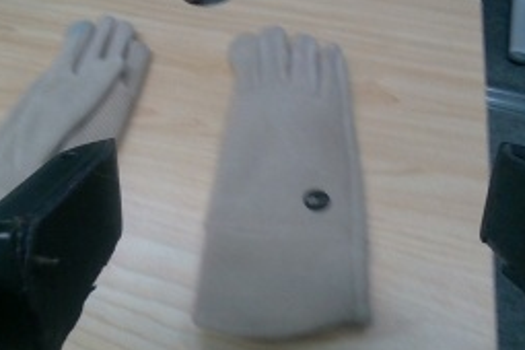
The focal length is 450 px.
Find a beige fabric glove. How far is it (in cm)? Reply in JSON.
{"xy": [283, 289], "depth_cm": 21.4}
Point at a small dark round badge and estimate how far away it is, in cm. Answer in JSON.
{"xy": [316, 200], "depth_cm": 24.8}
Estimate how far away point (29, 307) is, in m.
0.064
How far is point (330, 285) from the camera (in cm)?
21.5
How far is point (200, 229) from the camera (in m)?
0.254
